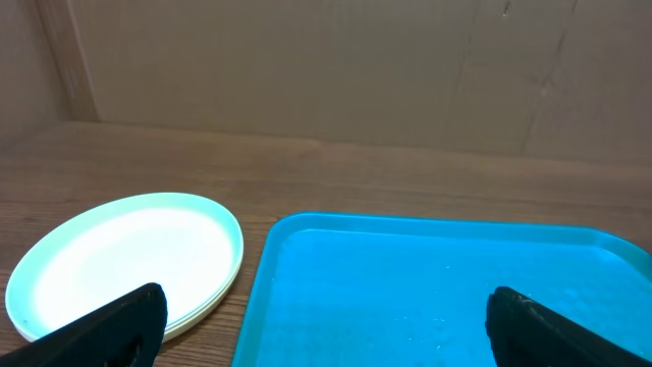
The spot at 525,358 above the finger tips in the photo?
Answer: No.
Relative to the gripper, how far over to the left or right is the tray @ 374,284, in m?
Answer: Roughly 0.043m right.
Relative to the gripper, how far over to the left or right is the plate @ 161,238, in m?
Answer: Roughly 0.179m left.
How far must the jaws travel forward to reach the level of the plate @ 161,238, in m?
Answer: Approx. 0.220m.
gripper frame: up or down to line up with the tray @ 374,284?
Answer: Move the gripper down.
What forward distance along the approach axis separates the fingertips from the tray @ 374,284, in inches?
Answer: 6.6in along the approach axis.
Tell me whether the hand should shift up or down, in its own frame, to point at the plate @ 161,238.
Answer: Go down.
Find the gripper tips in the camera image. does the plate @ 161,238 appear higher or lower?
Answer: The plate @ 161,238 is higher in the camera image.
